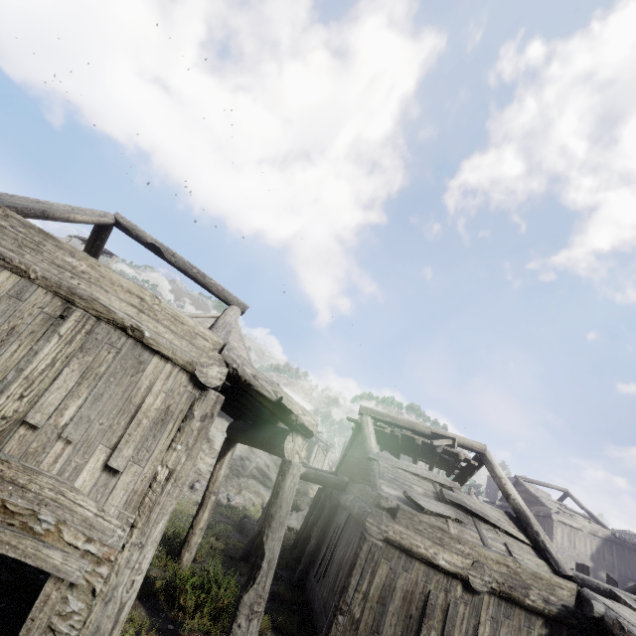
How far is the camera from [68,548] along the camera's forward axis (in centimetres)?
414

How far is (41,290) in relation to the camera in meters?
4.78

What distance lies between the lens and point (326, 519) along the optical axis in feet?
37.2

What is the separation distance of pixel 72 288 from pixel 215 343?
7.57ft

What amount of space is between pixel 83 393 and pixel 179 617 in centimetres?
494

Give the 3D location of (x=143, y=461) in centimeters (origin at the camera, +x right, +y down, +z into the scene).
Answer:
(-264, 217, 480)

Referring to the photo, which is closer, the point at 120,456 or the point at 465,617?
the point at 120,456

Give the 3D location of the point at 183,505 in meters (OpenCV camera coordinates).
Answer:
(-6.33, 8.80, 14.94)

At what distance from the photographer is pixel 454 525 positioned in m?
8.06

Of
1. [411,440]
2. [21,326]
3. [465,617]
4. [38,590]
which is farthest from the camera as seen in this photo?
[411,440]

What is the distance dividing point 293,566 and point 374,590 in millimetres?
6609

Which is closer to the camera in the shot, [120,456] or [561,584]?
[120,456]

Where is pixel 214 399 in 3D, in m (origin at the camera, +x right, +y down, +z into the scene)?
(-1.77, 1.40, 5.43)

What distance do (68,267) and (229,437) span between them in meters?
6.53

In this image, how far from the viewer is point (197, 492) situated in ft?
60.1

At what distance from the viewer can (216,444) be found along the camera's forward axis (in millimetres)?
21359

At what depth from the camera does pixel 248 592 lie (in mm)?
4961

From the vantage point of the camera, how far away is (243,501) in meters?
20.8

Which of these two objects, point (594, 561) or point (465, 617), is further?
point (594, 561)

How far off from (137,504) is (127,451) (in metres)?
0.77

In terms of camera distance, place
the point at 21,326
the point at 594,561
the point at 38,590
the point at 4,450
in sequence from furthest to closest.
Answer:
the point at 594,561
the point at 38,590
the point at 21,326
the point at 4,450

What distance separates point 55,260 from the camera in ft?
16.3

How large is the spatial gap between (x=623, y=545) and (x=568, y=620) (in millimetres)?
30735
